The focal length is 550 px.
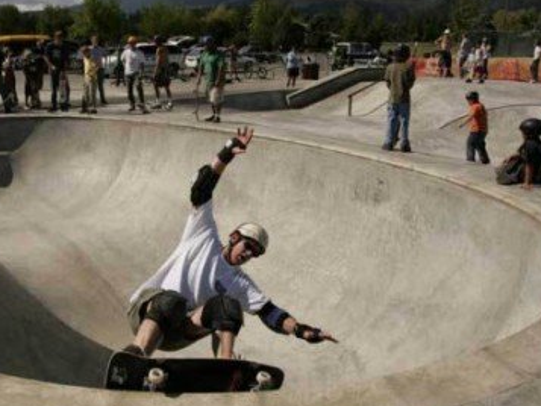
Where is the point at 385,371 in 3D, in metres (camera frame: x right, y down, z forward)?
(1.41, 2.10, 7.09)

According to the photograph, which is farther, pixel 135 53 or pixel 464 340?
pixel 135 53

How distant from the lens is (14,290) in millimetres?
8248

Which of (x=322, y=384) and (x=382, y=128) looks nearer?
(x=322, y=384)

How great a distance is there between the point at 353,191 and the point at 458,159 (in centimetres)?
272

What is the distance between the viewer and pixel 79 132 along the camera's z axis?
1505 centimetres

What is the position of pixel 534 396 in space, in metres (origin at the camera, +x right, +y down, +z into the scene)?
(1.56, 1.16, 3.52)

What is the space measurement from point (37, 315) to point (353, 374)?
4.68m

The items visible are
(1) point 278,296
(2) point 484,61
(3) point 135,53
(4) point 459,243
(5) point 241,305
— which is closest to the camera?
(5) point 241,305

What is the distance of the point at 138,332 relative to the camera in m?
4.37

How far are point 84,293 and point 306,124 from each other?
1003 cm

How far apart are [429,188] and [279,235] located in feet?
9.88

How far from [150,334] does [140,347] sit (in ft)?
0.52

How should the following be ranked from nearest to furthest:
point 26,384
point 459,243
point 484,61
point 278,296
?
point 26,384 → point 459,243 → point 278,296 → point 484,61

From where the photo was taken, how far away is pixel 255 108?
919 inches

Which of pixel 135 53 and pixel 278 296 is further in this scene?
pixel 135 53

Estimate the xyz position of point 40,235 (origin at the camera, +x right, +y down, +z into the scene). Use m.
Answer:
(-5.07, 0.72, 11.67)

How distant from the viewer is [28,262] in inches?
404

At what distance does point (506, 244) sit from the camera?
735cm

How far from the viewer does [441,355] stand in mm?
6556

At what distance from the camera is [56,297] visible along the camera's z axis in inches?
361

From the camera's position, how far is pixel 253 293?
4.76m

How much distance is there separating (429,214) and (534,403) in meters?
5.65
